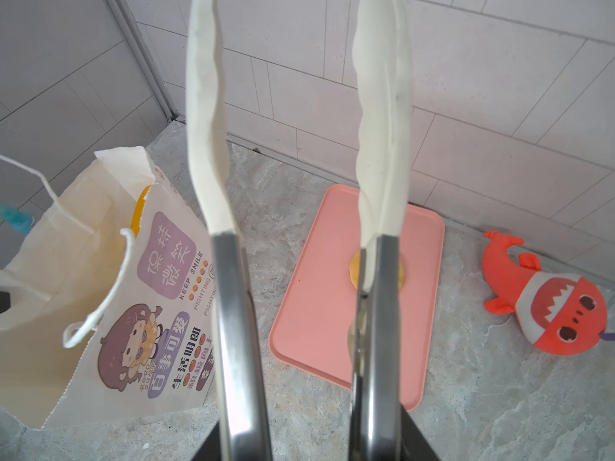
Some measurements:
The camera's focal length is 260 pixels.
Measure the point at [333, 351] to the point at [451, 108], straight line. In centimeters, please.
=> 42.9 centimeters.
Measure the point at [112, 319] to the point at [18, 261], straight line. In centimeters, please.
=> 11.3 centimeters.
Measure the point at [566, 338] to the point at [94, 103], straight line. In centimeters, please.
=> 100.6 centimeters.
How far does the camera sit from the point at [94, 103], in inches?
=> 24.4 inches.
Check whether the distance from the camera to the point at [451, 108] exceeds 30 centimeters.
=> Yes.
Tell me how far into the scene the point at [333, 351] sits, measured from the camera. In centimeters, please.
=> 43.7 centimeters.
